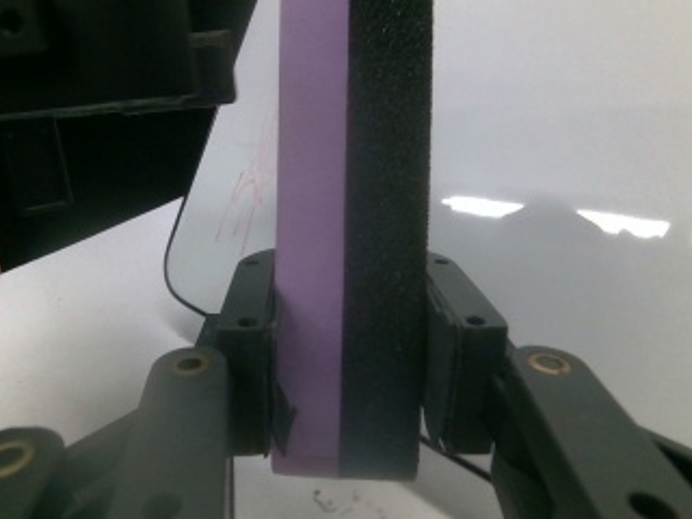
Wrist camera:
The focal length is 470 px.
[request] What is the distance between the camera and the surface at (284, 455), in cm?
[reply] 7.9 cm
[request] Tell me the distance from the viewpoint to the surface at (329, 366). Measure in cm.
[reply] 7.6 cm
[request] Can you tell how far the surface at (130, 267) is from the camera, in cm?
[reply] 38.5 cm
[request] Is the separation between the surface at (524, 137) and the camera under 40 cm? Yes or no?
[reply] Yes
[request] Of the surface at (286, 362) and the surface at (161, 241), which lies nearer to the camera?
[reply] The surface at (286, 362)
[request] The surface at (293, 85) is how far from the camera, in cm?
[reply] 7.4 cm
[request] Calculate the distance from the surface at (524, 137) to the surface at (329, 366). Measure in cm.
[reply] 14.3 cm
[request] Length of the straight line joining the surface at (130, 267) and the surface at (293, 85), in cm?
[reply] 35.8 cm
